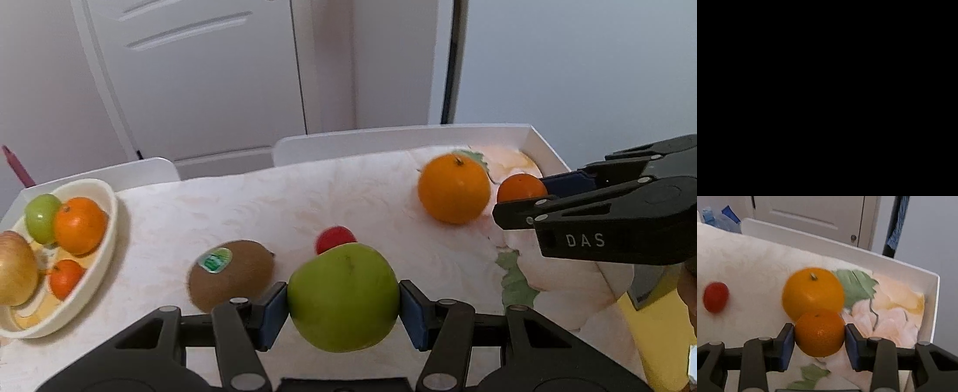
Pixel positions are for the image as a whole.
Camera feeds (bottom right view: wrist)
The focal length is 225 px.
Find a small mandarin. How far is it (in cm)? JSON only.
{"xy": [820, 333], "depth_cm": 12.7}
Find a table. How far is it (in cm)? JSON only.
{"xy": [754, 270], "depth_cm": 27.3}
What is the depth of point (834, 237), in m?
1.372
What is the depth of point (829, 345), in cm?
12.7
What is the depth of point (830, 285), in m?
0.200
